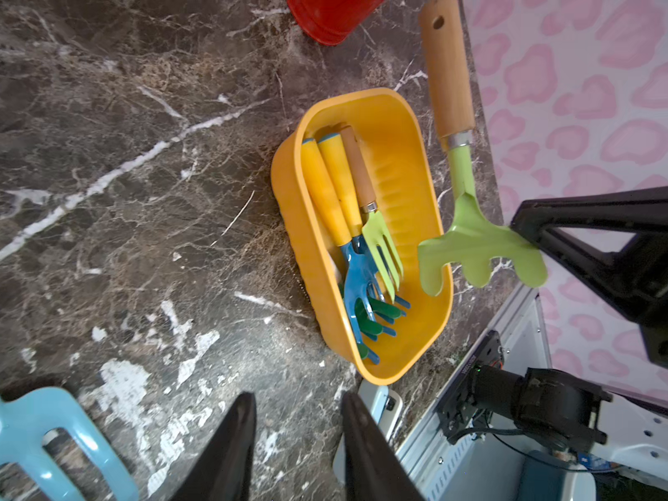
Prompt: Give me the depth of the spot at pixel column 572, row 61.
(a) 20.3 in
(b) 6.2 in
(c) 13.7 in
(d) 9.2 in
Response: (a)

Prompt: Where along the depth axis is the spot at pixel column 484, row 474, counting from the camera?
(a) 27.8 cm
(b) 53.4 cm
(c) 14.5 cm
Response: (b)

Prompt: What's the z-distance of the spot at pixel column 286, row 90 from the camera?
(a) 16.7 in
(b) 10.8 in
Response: (b)

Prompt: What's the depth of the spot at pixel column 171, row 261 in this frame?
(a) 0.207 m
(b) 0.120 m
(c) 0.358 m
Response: (a)

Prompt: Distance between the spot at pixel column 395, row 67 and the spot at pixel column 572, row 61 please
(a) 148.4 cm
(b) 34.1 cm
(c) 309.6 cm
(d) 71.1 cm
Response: (b)

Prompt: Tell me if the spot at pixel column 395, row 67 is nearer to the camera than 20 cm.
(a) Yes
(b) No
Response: (b)

